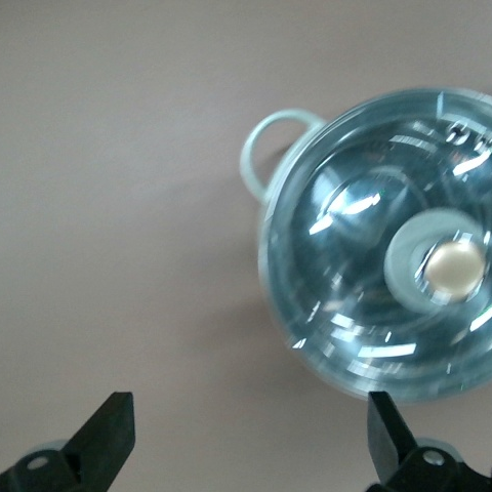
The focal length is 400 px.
Operator: What would it take, sideways and vertically, for the arm to point at the domed lid?
Robot: 10.2 centimetres right, 6.2 centimetres up
Operator: From the fingertips, how far forward (along the gripper axis) is the domed lid?
Robot: about 10.0 centimetres
